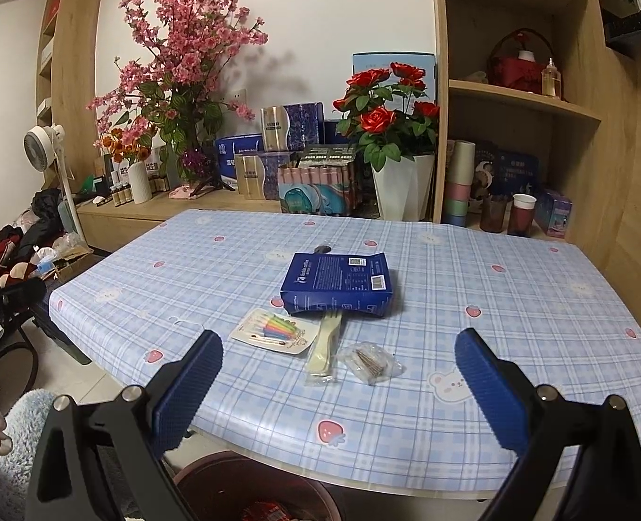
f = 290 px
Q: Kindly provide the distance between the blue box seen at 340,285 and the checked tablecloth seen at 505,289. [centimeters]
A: The distance is about 28.9 centimeters.
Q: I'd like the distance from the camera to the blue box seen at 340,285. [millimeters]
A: It's about 406 millimeters away.
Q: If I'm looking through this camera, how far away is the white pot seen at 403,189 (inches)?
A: It's about 27.0 inches away.
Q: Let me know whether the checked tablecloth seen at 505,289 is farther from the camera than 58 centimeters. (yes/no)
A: no
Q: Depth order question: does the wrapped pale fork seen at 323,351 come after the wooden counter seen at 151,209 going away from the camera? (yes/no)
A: no
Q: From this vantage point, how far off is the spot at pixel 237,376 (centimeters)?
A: The camera is 31.6 centimeters from the spot at pixel 237,376.
